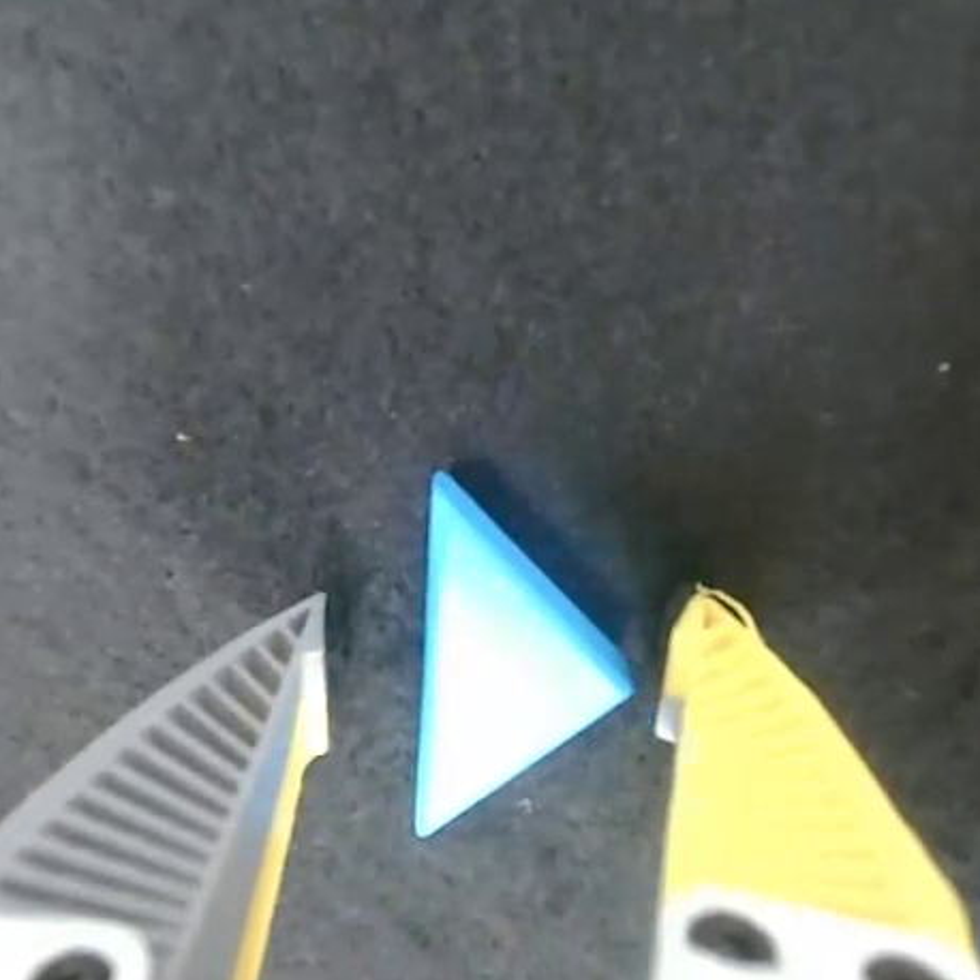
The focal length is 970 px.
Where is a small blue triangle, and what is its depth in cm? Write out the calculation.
Location: (525, 672)
Edges: (427, 654), (626, 663)
Size in pixels = √((626 - 427)² + (663 - 654)²) = 199 px
Physical size ≈ 2.3 cm
Depth = focal length · physical size / size in pixels = 970 · 2.3 / 199 = 11.2 cm
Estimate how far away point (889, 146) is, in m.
0.091
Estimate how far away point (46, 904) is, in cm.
7.8
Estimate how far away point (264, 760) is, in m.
0.097
